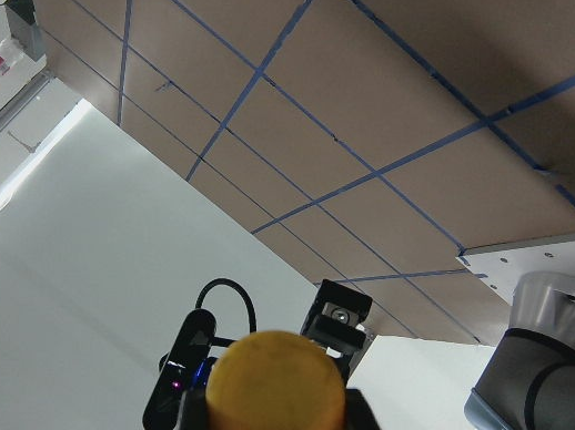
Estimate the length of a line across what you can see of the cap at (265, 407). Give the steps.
Actual span ≈ 3.7 cm
Edge pixels: (208, 411), (346, 403)
Span in the image = √((346 - 208)² + (411 - 403)²) = 138 px
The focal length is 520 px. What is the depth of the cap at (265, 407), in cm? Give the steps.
Distance from the camera = focal length × actual span / span in the image = 520 × 3.7 / 138 = 13.9 cm
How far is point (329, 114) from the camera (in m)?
0.75
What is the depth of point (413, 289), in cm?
108.5
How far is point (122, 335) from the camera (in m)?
2.45
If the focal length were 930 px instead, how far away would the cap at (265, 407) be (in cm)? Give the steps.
Distance from the camera = focal length × actual span / span in the image = 930 × 3.7 / 138 = 24.9 cm
